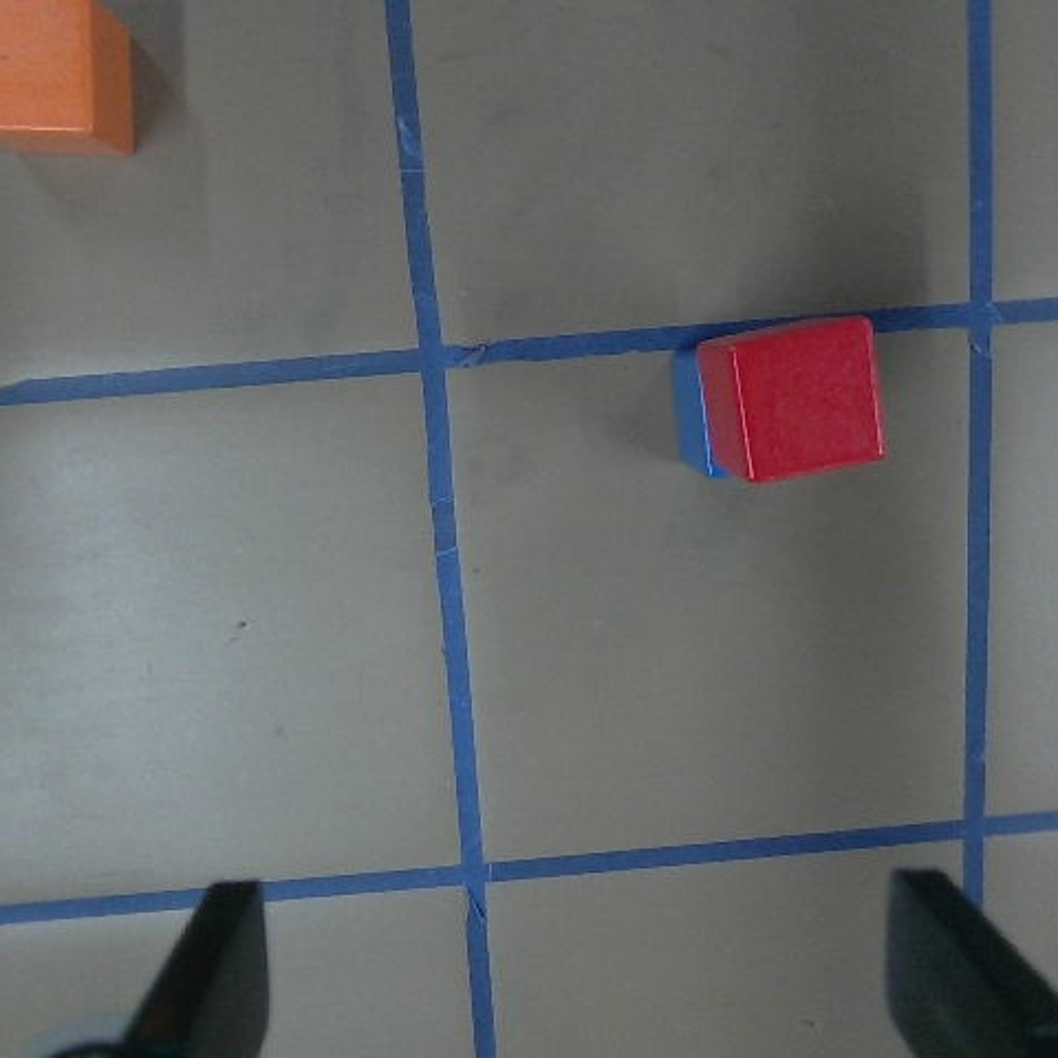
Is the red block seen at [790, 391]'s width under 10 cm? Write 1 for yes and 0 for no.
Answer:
1
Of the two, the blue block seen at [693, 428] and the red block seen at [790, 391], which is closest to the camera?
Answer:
Pretty sure it's the red block.
